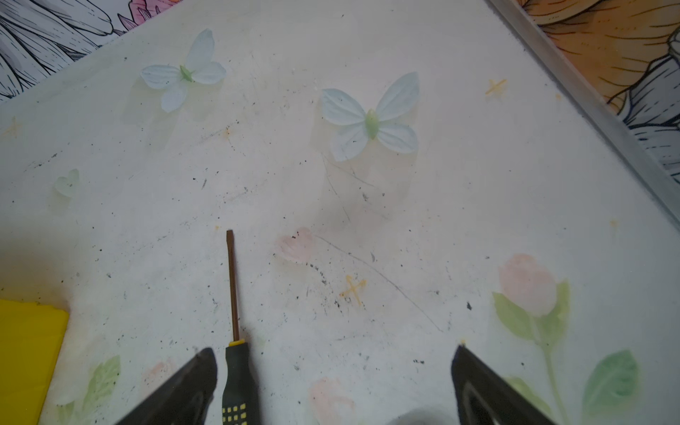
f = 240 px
which direction should the robot hand go, and how much, to face the screwdriver at pixel (235, 382) straight on
Reply in plain English.
The end effector points straight at the screwdriver at pixel (235, 382) after shifting 8.0 centimetres left and 10.4 centimetres down.
What distance is the screwdriver at pixel (235, 382) from the camera at? Reply in plain English.
The screwdriver at pixel (235, 382) lies at roughly 18.9 centimetres from the camera.
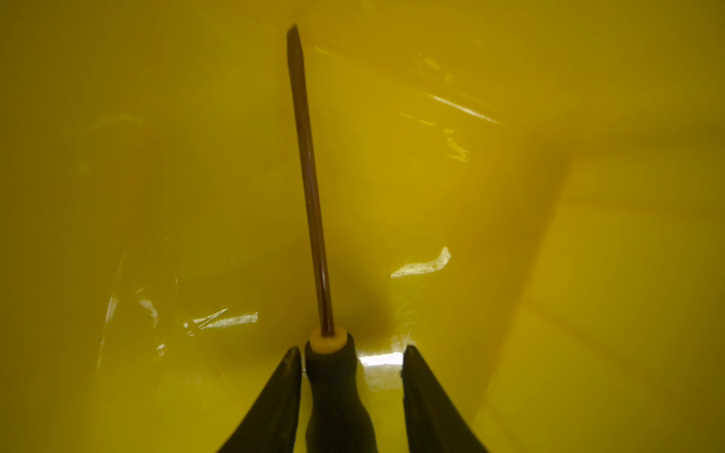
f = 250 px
which direction should the robot hand go, and how much, to face the screwdriver at pixel (310, 188) straight on
Reply in plain English.
The end effector points straight at the screwdriver at pixel (310, 188) after shifting 1.5 centimetres left and 6.0 centimetres up.
What distance is the screwdriver at pixel (310, 188) from the camera at? Reply in plain English.
The screwdriver at pixel (310, 188) lies at roughly 8.2 centimetres from the camera.
